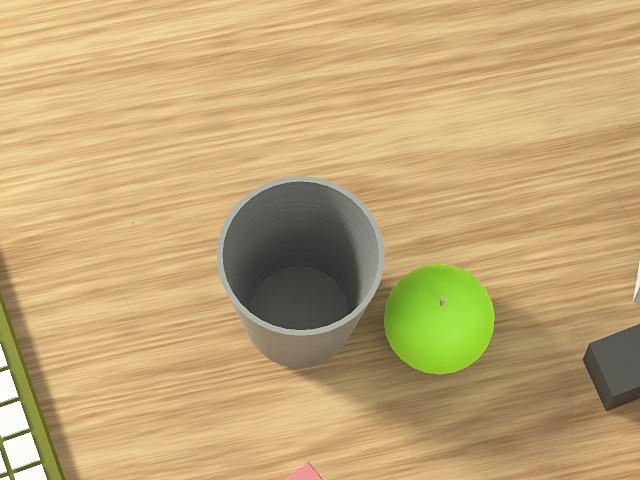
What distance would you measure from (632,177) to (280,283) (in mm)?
212

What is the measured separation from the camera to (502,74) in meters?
1.504

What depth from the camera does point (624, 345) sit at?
4.656 ft

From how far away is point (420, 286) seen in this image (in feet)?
4.615

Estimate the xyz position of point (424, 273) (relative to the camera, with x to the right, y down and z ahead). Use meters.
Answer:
(0.057, 0.018, 1.413)

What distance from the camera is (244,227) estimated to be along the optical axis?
138.2 centimetres

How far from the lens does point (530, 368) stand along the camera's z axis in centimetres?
144.8

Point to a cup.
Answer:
[300,267]

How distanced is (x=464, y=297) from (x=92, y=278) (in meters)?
0.215

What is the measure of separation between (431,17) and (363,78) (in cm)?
5.6

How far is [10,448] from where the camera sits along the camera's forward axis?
4.629ft

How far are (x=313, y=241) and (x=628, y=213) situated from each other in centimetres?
18.7

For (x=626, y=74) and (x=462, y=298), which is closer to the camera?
(x=462, y=298)

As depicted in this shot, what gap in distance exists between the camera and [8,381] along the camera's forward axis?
1423 millimetres

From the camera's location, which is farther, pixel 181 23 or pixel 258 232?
pixel 181 23

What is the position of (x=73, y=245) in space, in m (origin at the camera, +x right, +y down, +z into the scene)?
(-0.140, 0.003, 1.467)

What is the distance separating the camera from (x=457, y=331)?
139.9 centimetres

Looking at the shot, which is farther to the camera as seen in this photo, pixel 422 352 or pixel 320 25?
pixel 320 25
